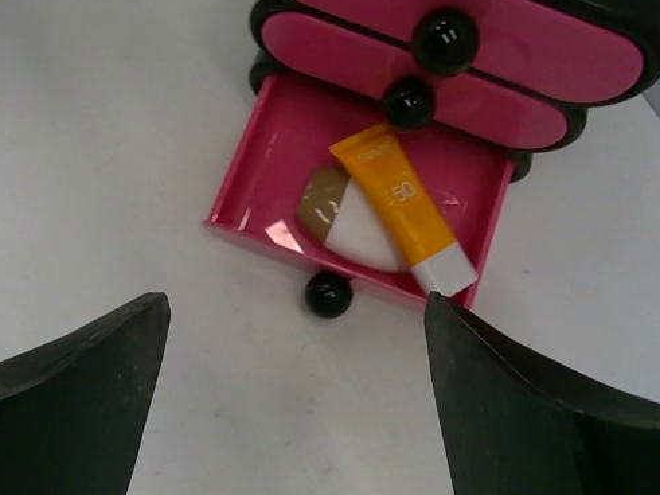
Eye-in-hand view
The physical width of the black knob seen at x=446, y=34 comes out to 28 millimeters.
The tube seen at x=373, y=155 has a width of 32 millimeters.
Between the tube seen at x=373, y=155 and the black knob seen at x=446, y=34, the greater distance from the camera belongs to the tube.
